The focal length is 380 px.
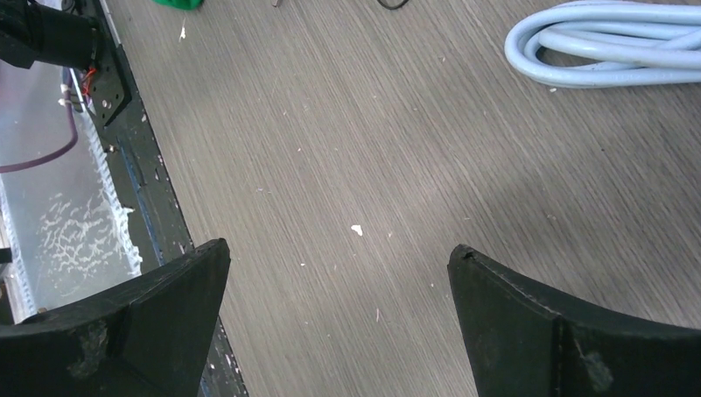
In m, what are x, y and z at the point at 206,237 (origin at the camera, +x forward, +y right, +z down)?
(0.381, -0.146, 0.039)

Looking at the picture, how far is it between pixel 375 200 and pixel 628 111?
0.508ft

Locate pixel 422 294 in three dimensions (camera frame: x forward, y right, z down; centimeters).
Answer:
(26.0, 4.9, 6.6)

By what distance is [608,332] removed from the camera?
0.06 meters

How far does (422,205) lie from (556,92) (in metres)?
0.10

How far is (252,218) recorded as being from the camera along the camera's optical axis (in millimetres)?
345

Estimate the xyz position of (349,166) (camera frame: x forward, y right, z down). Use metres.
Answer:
(0.286, -0.001, -0.024)

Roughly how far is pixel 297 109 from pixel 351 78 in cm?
5.5

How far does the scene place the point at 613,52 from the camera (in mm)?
162

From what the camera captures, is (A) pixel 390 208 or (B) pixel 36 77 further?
(B) pixel 36 77

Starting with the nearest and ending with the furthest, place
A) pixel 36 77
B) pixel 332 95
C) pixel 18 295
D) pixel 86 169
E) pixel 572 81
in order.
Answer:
pixel 572 81 < pixel 332 95 < pixel 86 169 < pixel 36 77 < pixel 18 295

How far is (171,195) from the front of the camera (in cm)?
41.0

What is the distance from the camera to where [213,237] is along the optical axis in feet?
1.23

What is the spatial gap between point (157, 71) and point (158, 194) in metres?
0.14

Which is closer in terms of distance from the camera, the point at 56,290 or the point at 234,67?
the point at 234,67

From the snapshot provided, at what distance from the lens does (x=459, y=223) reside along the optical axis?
244 mm

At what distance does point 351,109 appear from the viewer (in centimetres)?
28.3

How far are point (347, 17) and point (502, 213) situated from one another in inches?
7.01

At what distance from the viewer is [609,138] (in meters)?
0.20

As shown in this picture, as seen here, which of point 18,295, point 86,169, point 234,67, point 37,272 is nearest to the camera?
point 234,67

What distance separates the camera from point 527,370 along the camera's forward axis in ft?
0.29

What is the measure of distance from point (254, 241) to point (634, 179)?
28.3 centimetres

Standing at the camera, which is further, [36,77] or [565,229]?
[36,77]
